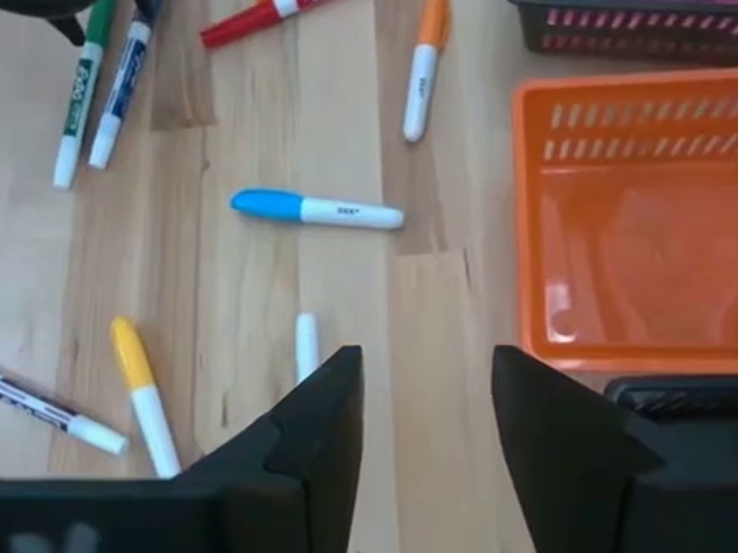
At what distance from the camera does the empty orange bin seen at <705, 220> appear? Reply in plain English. About 9.4 inches.
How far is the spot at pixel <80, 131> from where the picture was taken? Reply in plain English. Roughly 12.0 inches.
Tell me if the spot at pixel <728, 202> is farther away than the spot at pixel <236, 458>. yes
